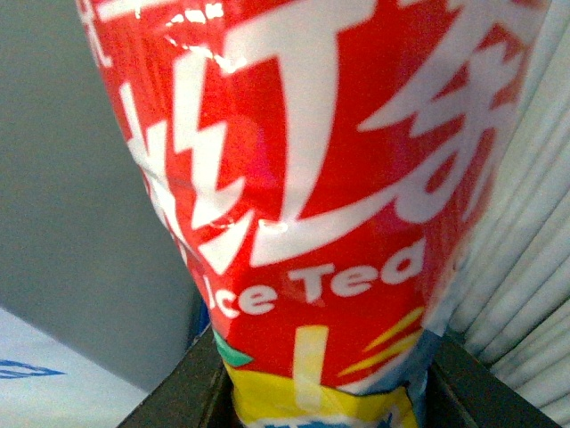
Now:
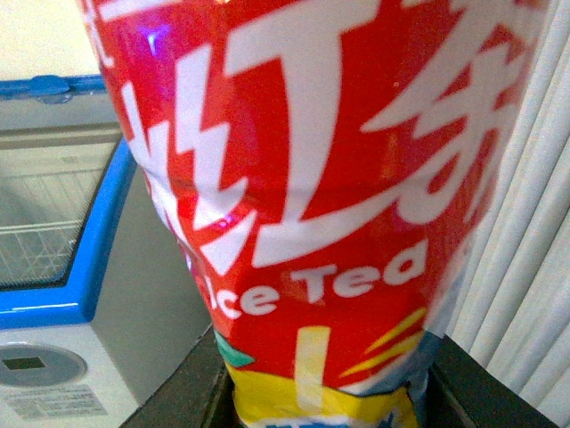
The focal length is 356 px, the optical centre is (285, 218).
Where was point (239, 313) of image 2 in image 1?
moved
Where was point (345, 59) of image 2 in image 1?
moved
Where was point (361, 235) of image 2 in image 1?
moved
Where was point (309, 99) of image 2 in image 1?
moved
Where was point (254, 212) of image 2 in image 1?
moved
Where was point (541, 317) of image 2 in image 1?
out of view
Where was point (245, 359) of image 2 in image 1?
moved
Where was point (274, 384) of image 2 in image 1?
moved
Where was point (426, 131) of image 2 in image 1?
moved
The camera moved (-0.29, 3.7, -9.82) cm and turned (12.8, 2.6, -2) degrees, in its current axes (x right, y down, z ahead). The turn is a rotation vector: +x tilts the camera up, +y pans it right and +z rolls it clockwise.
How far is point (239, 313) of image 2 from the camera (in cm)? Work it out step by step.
In image 1: it moved, so can't triangulate
Depth by eye ≈ 6.1 cm
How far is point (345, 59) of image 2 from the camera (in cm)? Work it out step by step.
In image 1: it moved, so can't triangulate
Depth by eye ≈ 4.3 cm
